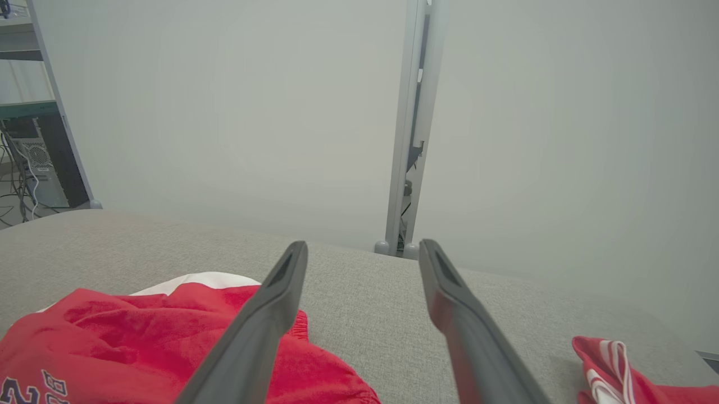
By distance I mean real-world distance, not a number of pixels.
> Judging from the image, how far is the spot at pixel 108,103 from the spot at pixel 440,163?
91.6 cm
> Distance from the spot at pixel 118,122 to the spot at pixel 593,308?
113.7 cm
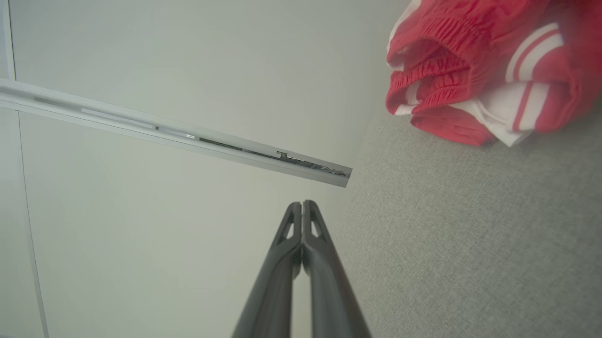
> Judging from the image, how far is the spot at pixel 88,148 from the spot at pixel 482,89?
92.0 cm
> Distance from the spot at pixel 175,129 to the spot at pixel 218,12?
33.5 cm
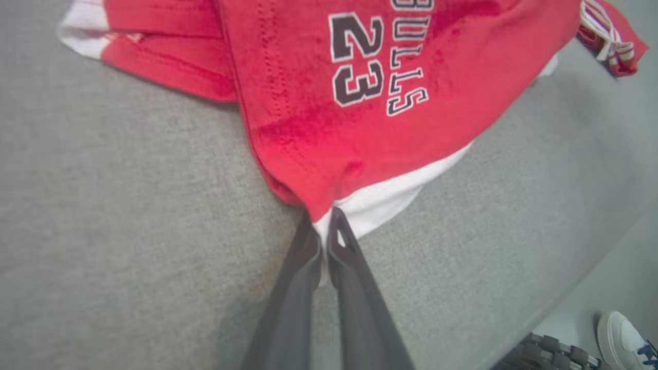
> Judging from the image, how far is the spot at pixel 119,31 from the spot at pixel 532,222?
24.1 cm
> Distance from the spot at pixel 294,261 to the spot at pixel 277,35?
8.1 cm
